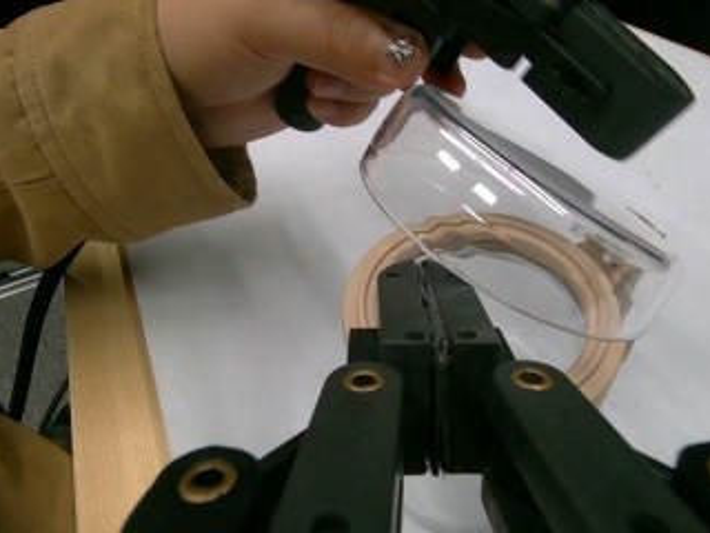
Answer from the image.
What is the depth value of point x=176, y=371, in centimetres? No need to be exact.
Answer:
Roughly 24 cm
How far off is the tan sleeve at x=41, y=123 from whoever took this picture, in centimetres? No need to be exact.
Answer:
Roughly 20 cm
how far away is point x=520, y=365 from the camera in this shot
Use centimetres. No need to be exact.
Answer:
Roughly 7 cm
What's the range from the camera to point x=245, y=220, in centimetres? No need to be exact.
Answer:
Roughly 31 cm
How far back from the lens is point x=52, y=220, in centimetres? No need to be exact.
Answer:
Roughly 23 cm
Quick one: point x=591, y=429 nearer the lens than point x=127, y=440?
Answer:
Yes
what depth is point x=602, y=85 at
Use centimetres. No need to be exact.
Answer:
Roughly 12 cm
